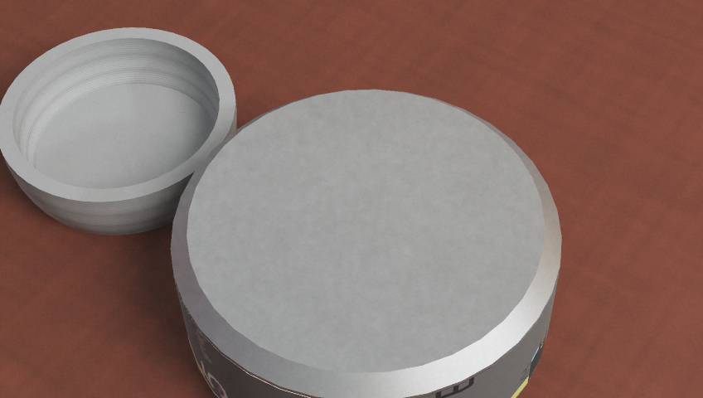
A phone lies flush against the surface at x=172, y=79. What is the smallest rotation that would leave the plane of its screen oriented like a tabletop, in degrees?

75

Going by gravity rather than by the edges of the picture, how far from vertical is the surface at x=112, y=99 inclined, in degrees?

90

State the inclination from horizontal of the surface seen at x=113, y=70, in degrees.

77

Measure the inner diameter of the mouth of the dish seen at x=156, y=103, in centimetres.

5

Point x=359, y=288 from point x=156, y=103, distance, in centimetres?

11

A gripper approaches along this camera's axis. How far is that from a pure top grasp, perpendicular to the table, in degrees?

39

